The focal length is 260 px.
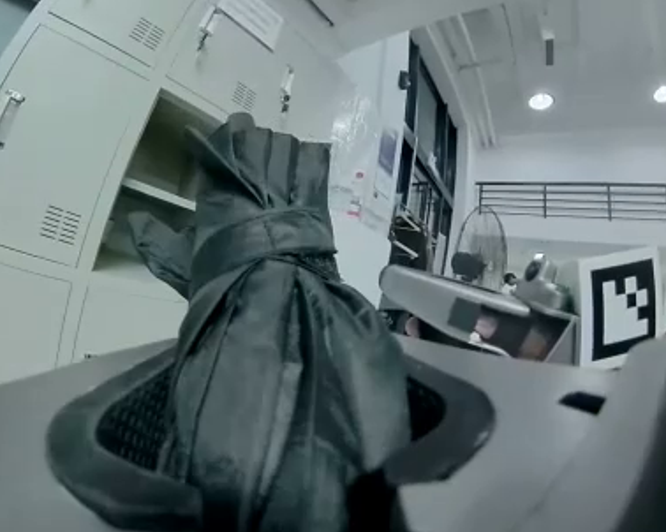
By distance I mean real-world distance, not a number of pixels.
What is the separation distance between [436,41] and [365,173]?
430.8 cm

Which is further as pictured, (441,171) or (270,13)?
(441,171)

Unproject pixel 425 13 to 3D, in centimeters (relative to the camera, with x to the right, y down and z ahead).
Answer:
(69.6, -150.2, 120.9)

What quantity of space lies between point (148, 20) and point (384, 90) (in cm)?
231.6

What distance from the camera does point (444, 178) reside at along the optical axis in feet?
16.73

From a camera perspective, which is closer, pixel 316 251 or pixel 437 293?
pixel 316 251

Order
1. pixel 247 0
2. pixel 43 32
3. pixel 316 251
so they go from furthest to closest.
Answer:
pixel 247 0
pixel 43 32
pixel 316 251

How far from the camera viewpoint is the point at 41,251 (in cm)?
30.1

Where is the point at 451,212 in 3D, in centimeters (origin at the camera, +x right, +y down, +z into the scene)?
(255.3, -103.8, 560.2)

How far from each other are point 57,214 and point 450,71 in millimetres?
5793

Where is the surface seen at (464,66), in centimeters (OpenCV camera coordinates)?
(279.9, -361.7, 417.8)

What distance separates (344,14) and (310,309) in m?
2.17

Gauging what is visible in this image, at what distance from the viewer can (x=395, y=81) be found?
2.32 meters

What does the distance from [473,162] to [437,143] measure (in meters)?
1.92

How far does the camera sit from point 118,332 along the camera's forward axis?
0.46 metres

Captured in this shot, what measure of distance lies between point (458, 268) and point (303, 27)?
1.91 m

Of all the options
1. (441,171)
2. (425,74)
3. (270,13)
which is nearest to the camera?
(270,13)

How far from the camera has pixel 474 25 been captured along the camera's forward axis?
319.3cm

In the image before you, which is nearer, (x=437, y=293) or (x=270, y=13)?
(x=437, y=293)

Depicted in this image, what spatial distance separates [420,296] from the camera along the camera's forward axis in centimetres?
19.3

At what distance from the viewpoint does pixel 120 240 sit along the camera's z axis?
70.2cm

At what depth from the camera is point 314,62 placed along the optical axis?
75.6 cm

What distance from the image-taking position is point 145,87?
369 millimetres
